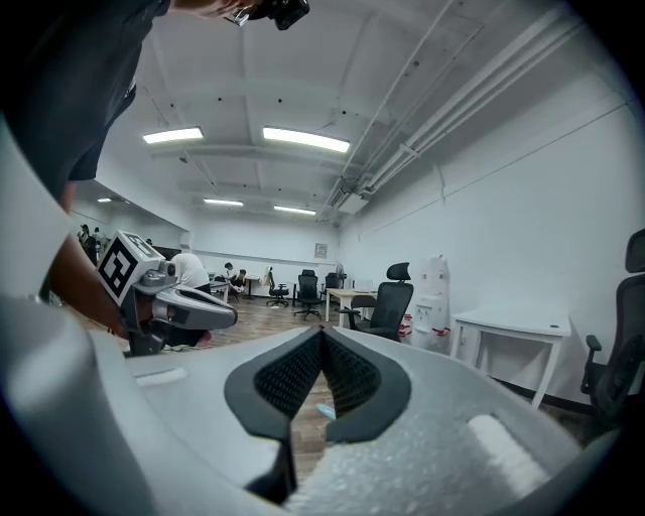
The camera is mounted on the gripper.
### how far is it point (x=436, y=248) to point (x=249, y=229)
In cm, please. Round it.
526 centimetres

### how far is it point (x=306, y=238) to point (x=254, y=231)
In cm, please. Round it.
187 centimetres

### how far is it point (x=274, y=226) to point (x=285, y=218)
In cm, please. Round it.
49 centimetres

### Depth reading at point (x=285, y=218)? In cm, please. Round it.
528 centimetres

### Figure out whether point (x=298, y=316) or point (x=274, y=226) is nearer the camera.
Point (x=298, y=316)

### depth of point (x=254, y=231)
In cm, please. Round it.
501 centimetres

